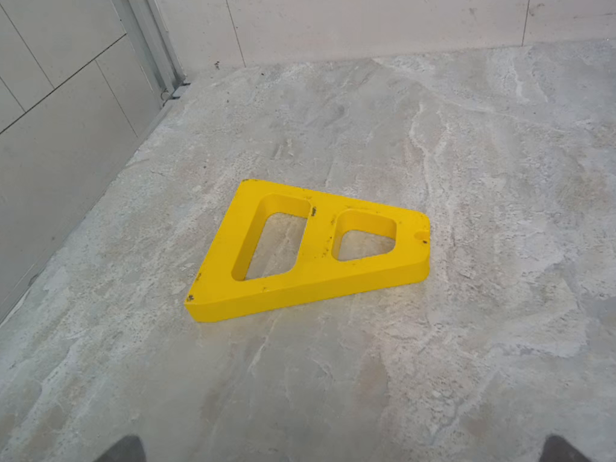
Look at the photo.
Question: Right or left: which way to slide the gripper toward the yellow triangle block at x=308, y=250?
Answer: left

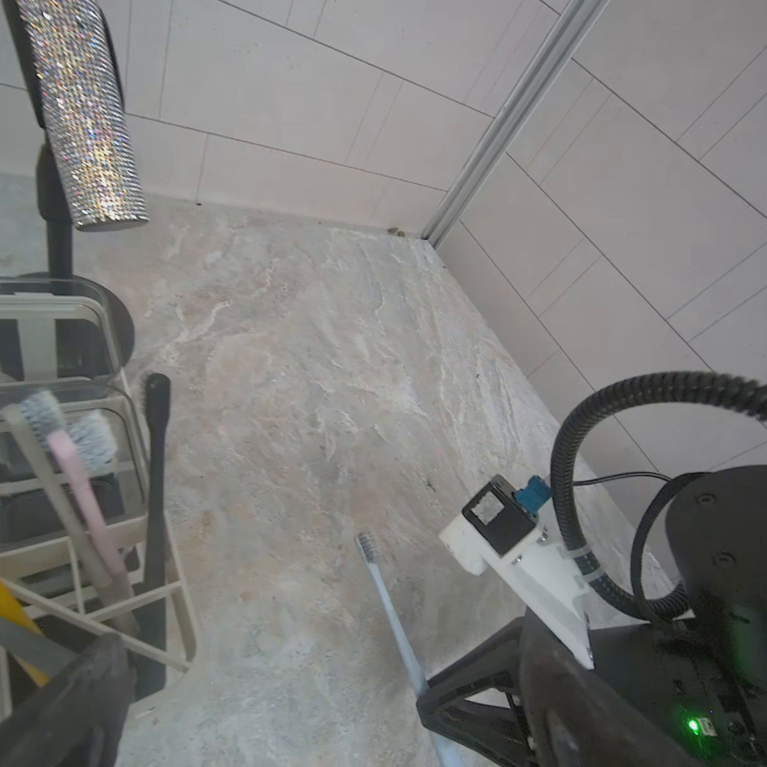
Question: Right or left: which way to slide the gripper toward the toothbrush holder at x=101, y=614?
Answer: left

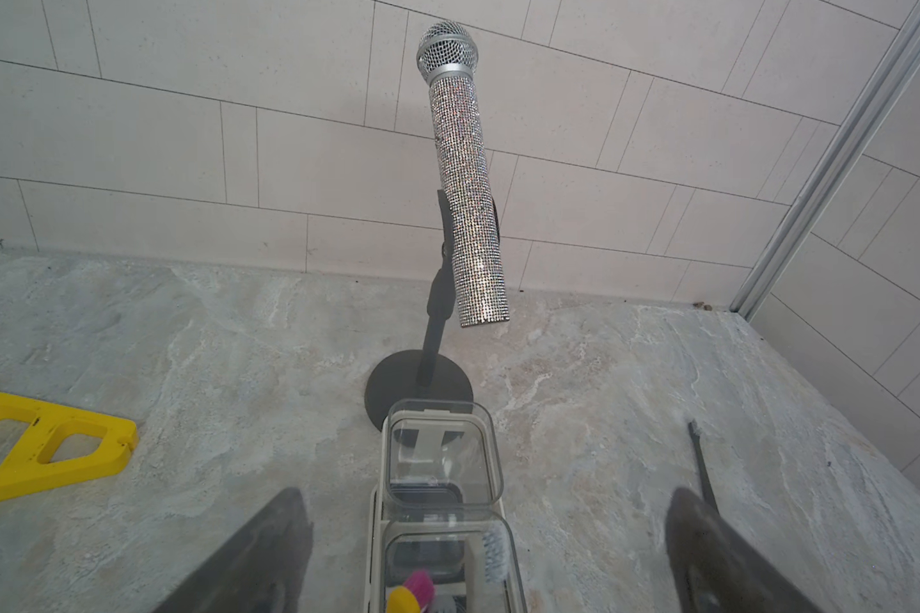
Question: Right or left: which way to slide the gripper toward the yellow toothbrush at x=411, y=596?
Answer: left

